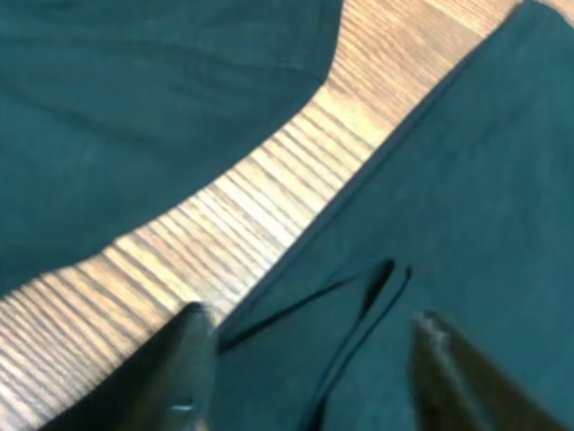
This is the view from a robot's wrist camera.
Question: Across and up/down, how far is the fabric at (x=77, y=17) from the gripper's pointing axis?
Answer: left 0.105 m, then up 0.028 m

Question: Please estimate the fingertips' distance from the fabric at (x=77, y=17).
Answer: about 0.189 m

